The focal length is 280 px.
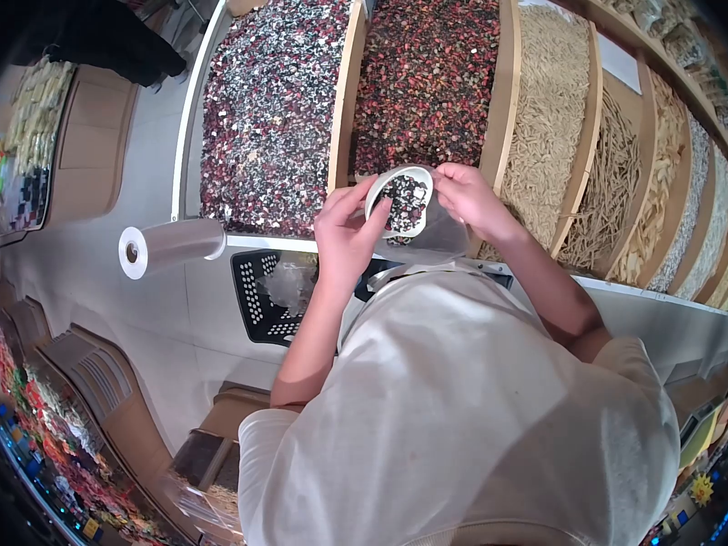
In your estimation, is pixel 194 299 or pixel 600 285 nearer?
pixel 600 285

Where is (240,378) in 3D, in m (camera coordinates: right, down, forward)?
(-0.815, 0.674, 1.597)

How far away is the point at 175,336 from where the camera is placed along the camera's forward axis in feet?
5.20

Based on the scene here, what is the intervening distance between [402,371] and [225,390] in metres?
1.95

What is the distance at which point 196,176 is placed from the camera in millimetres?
634

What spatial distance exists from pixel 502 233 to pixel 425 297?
0.446 ft

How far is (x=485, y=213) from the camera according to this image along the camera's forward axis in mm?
339

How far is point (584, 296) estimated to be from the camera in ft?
1.03

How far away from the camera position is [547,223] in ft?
1.71

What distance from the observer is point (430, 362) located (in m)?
0.27

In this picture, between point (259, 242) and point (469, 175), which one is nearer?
point (469, 175)

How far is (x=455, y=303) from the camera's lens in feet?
1.04

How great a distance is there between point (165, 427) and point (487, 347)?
2.82 meters

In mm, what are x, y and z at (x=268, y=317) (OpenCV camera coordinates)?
(-415, 190, 1152)

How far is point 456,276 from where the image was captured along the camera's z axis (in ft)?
1.18

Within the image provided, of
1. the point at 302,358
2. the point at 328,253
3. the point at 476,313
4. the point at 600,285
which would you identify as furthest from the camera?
the point at 600,285

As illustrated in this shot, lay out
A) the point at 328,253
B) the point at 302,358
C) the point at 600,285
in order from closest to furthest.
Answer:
1. the point at 328,253
2. the point at 302,358
3. the point at 600,285

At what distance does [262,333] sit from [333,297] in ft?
2.78

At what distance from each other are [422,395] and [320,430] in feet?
0.35

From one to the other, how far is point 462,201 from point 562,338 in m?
0.25

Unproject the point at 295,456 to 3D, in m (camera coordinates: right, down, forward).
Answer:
(-0.068, 0.175, 0.221)

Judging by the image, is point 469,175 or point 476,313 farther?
point 469,175

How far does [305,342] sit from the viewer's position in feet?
1.24
